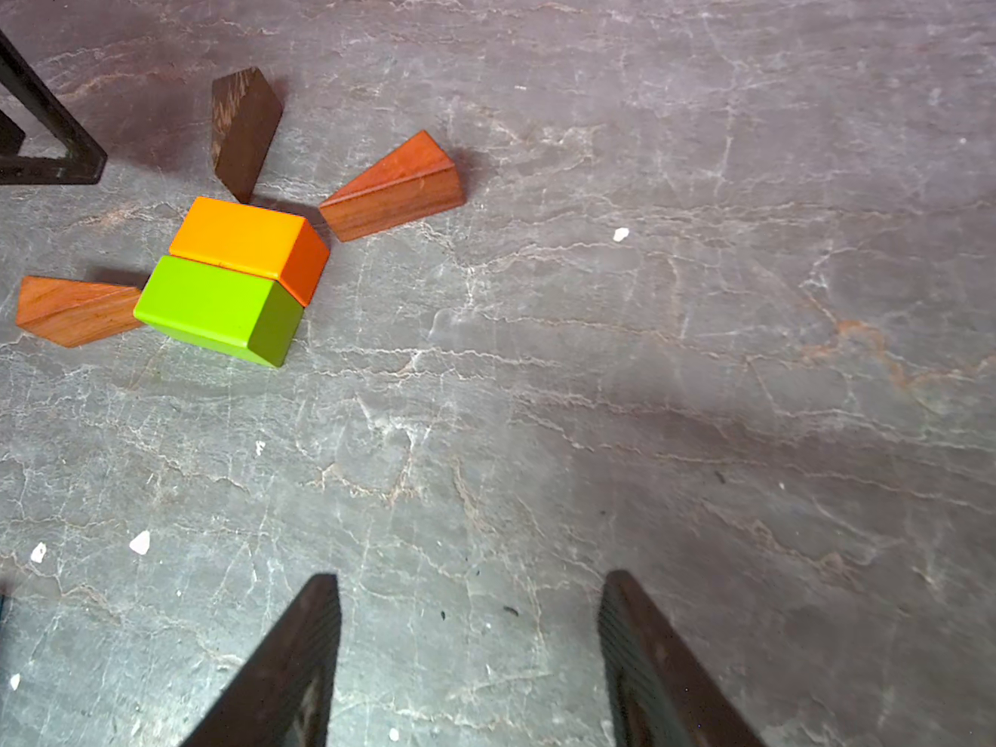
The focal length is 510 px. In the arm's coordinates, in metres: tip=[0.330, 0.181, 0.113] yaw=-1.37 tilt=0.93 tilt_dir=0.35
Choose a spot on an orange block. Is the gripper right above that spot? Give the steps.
Orange block: at (241, 238)
Spot straight below the gripper: (518, 597)
Offset right in the picture ≈ -0.115 m
Offset up in the picture ≈ 0.133 m
Picture right, in the arm's axes = (cos(yaw), sin(yaw)) = (cos(-1.37), sin(-1.37)) = (0.199, -0.980)
Picture up, in the arm's axes = (-sin(yaw), cos(yaw)) = (0.980, 0.199)
Move = offset right × picture right + offset up × picture up = -0.115 × (0.199, -0.980) + 0.133 × (0.980, 0.199) = (0.107, 0.139) m
New position = tip + move = (0.330, 0.181) + (0.107, 0.139) = (0.437, 0.320) m
Length of the move = √(0.107² + 0.139²) = 0.175 m
Lined up (within 0.02 m)? 0.175 ≥ 0.02, so no
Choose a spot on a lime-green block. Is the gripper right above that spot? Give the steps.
Lime-green block: at (222, 310)
Spot straight below the gripper: (518, 597)
Offset right in the picture ≈ -0.118 m
Offset up in the picture ≈ 0.101 m
Picture right, in the arm's axes = (cos(yaw), sin(yaw)) = (cos(-1.37), sin(-1.37)) = (0.199, -0.980)
Picture up, in the arm's axes = (-sin(yaw), cos(yaw)) = (0.980, 0.199)
Move = offset right × picture right + offset up × picture up = -0.118 × (0.199, -0.980) + 0.101 × (0.980, 0.199) = (0.075, 0.136) m
New position = tip + move = (0.330, 0.181) + (0.075, 0.136) = (0.405, 0.317) m
Length of the move = √(0.075² + 0.136²) = 0.155 m
Lined up (within 0.02 m)? 0.155 ≥ 0.02, so no
